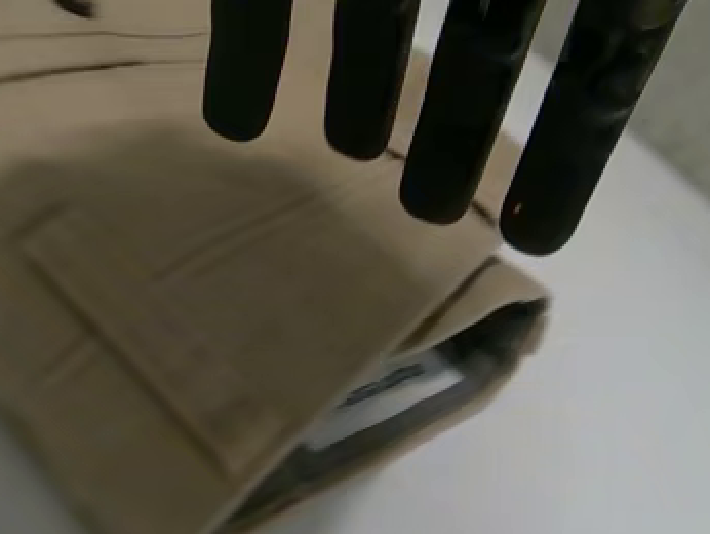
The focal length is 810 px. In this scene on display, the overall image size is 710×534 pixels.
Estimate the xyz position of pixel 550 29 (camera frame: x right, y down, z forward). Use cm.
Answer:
(14.8, -18.1, 66.6)

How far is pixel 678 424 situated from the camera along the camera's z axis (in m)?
0.423

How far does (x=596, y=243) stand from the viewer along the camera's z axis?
1.639 feet

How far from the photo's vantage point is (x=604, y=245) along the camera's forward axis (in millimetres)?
503

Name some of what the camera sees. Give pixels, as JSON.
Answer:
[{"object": "waistband", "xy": [230, 352]}]

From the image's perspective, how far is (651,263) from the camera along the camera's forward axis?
52.1 cm

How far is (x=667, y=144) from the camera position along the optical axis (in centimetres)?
65.5

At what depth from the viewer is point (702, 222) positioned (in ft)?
1.999

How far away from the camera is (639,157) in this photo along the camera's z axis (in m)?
0.633

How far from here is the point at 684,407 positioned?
43.5 cm
